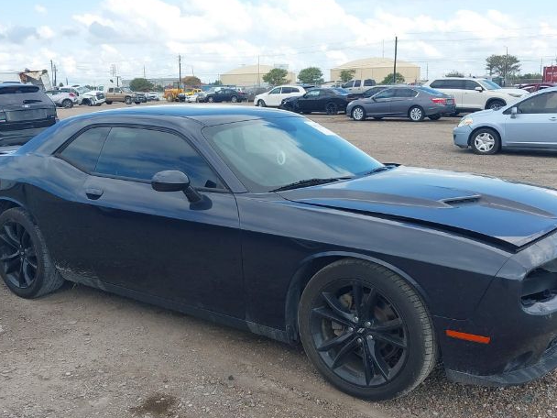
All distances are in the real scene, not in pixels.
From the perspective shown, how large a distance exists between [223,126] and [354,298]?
1.56m

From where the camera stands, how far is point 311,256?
3387 mm

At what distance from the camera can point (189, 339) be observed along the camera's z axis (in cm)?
420

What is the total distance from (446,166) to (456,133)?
2407mm

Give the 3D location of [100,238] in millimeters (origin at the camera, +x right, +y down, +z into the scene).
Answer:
(-1235, 206, 4365)

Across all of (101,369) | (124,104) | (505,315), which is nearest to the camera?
(505,315)

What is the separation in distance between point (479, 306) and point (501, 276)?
6.8 inches

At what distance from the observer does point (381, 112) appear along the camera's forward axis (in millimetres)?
24765

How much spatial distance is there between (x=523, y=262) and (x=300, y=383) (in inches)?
55.1

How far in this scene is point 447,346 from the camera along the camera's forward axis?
3.06 m

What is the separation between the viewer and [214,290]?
12.6ft

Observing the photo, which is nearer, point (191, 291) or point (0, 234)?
point (191, 291)

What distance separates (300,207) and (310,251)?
275 mm

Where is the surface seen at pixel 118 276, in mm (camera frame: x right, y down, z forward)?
(-1103, 465, 4348)

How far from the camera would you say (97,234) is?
4.38 metres

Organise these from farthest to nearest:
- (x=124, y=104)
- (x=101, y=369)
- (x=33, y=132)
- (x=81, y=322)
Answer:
1. (x=124, y=104)
2. (x=33, y=132)
3. (x=81, y=322)
4. (x=101, y=369)

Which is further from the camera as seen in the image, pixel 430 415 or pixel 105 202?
pixel 105 202

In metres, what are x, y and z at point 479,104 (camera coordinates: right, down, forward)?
(7.90, -4.12, 25.25)

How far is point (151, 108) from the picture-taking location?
4684 mm

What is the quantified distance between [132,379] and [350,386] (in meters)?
1.27

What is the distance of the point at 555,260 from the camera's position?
10.8 ft

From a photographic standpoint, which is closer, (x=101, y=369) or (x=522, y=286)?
(x=522, y=286)

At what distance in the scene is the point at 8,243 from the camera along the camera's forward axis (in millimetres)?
5039
